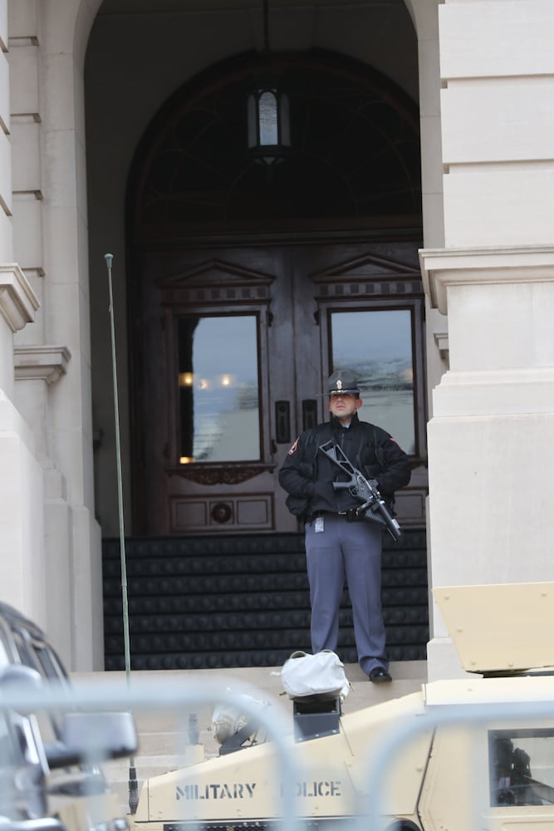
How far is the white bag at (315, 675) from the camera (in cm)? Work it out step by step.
Edge pixels: (280, 677), (347, 677)
Actual span ≈ 34.5 cm
Span in the image = 347 - 280 = 67 px
Focal length ≈ 3010 px
Distance = focal length * actual span / span in the image = 3010 * 34.5 / 67 = 1549.9 cm
